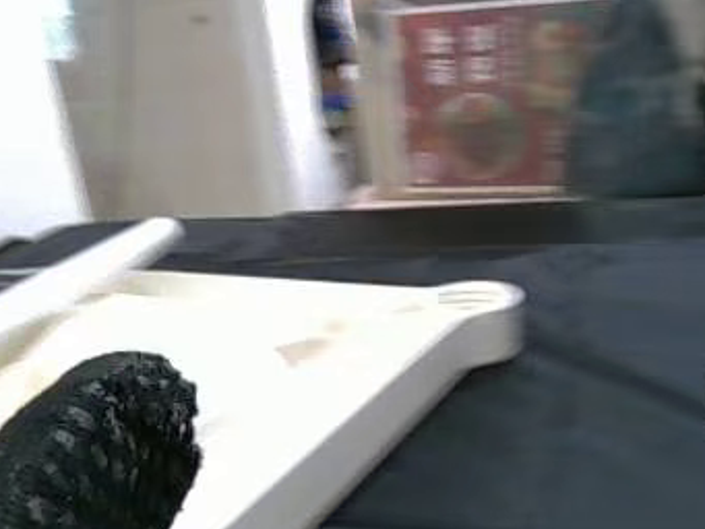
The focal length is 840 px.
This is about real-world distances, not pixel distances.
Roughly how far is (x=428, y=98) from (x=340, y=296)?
43.1cm

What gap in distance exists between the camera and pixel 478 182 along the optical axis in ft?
2.987

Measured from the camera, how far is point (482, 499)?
0.352 metres

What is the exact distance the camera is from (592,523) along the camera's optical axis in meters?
0.326

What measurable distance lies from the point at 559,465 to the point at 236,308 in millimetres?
252

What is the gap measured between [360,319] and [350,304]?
0.026 m

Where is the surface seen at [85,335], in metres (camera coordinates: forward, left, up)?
(0.553, 0.176, -0.048)

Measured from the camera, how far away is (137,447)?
83 mm

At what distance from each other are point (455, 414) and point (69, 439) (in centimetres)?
36.9

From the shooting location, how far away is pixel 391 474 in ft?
1.255

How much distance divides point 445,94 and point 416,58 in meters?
0.048

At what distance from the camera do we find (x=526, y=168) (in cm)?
89.0

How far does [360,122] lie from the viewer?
940mm

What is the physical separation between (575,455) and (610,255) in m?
0.298

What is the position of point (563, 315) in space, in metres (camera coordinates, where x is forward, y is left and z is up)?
(0.539, -0.136, -0.033)

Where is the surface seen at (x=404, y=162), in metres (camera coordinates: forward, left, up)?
(0.933, -0.056, 0.111)

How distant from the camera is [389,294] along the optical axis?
526mm

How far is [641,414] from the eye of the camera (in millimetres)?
403
